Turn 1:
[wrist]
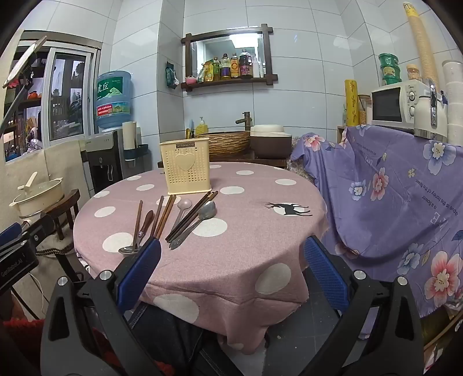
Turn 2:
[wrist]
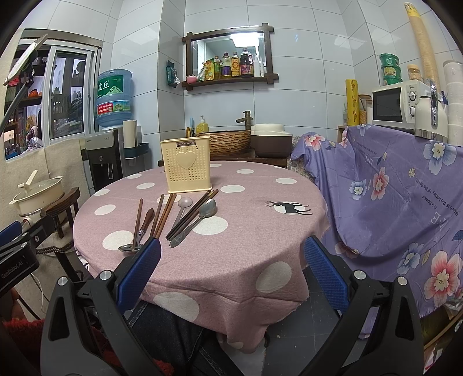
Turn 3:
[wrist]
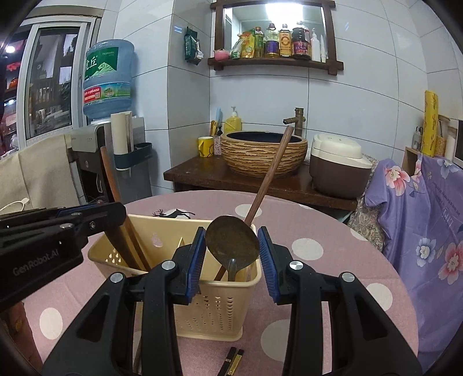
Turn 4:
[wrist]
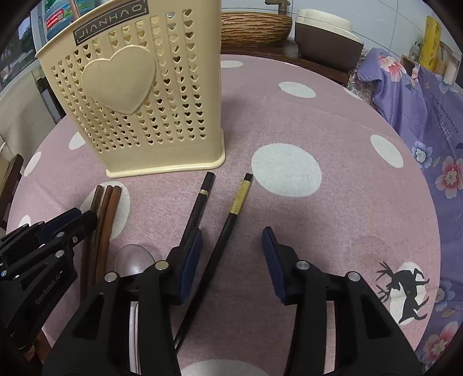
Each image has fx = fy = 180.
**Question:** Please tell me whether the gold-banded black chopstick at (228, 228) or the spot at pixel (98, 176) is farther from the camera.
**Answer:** the spot at pixel (98, 176)

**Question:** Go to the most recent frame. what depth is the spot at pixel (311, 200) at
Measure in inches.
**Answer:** 5.7 inches

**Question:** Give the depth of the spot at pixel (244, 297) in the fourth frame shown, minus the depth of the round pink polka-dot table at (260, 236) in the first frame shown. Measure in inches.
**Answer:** -7.7 inches

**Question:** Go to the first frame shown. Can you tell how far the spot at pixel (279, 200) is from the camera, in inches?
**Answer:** 17.2 inches

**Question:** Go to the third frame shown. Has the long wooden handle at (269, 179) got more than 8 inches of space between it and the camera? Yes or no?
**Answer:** no

